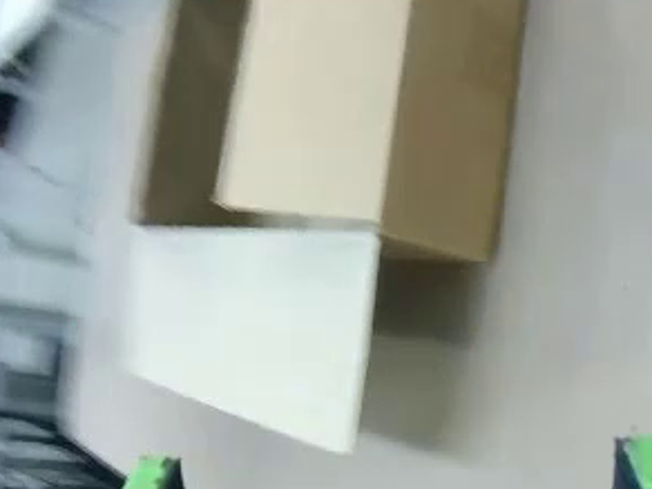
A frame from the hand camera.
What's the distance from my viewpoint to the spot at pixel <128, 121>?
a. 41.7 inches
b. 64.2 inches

a. 41.7 inches

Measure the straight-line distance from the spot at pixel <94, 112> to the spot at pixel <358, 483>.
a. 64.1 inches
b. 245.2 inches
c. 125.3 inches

c. 125.3 inches

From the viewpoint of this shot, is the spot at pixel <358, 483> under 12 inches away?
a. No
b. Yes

a. No

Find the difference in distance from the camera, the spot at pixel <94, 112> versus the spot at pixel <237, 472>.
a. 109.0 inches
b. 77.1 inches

a. 109.0 inches

